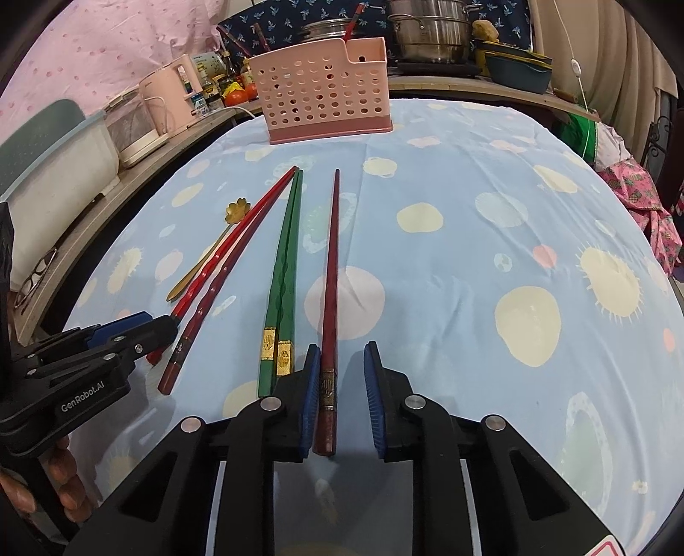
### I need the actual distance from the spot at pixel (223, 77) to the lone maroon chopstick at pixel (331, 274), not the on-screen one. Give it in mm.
About 1154 millimetres.

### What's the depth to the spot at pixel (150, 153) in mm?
About 481 millimetres.

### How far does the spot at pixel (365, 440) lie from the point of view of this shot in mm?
About 98 millimetres.

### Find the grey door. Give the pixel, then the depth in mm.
No grey door in this image.

